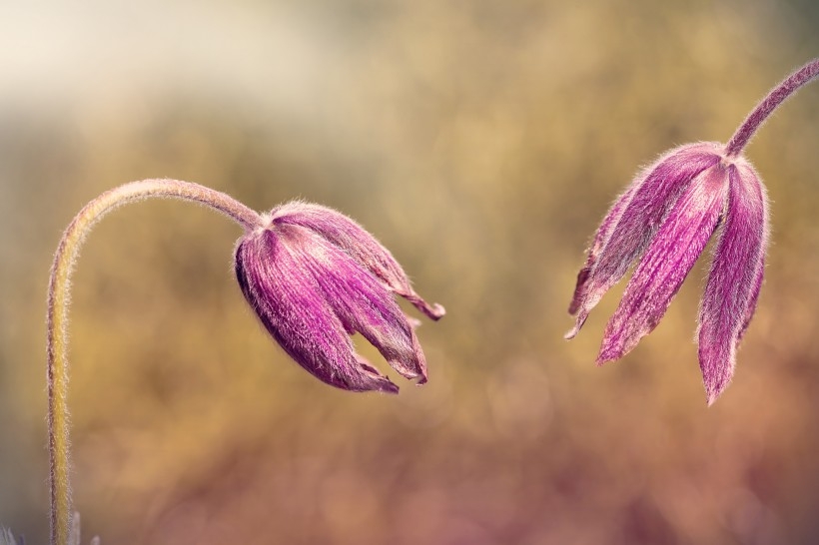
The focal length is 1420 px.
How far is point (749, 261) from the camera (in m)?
0.17
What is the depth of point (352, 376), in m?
0.17
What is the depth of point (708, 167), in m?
0.17
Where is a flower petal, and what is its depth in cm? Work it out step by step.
Pixel: (732, 278)
Opposite edges: (710, 402), (752, 169)
Span in pixels = √((752 - 710)² + (402 - 169)²) = 237 px
Actual span ≈ 2.9 cm
Depth = focal length × actual span / span in pixels = 1420 × 2.9 / 237 = 17.4 cm
